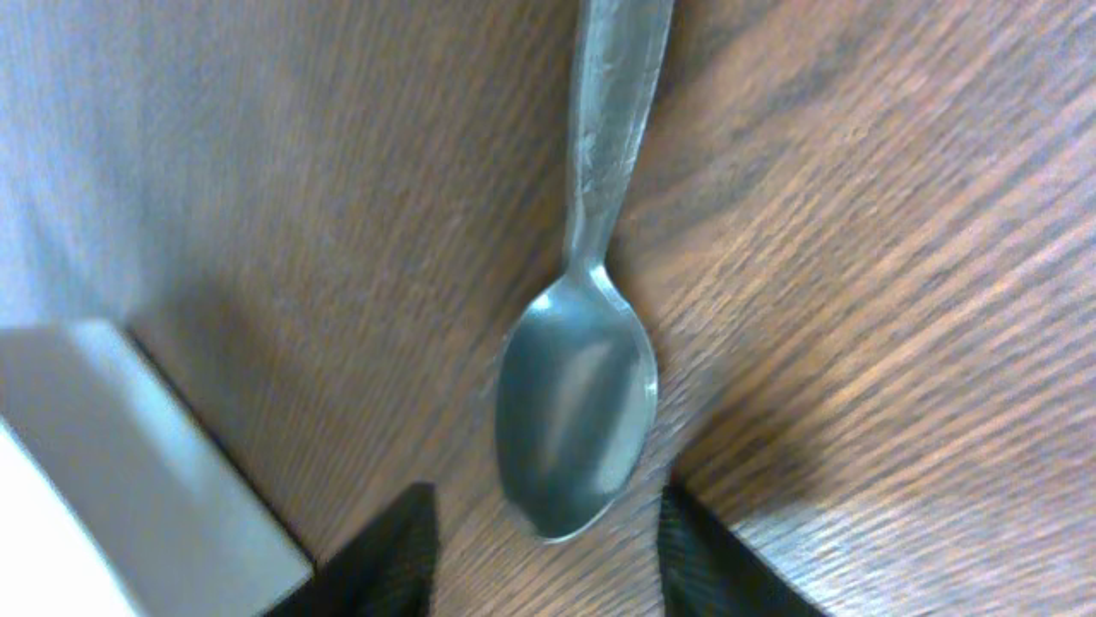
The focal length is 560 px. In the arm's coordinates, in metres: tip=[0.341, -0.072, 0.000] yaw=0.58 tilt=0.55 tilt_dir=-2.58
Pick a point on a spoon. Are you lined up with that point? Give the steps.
Spoon: pixel (579, 371)
Where the gripper would land: (561, 487)
Offset right in the image ≈ 0.003 m
Offset up in the image ≈ 0.024 m
Image right, in the arm's axes = (cos(yaw), sin(yaw)) = (cos(0.58), sin(0.58)) = (0.836, 0.548)
Image up, in the arm's axes = (-sin(yaw), cos(yaw)) = (-0.548, 0.836)
Move = offset right × image right + offset up × image up = 0.003 × (0.836, 0.548) + 0.024 × (-0.548, 0.836) = (-0.011, 0.022) m
New position = tip + move = (0.341, -0.072) + (-0.011, 0.022) = (0.330, -0.050) m
Distance to move = √((-0.011)² + 0.022²) = 0.025 m
Lined up (within 0.02 m)? 0.025 ≥ 0.02, so no
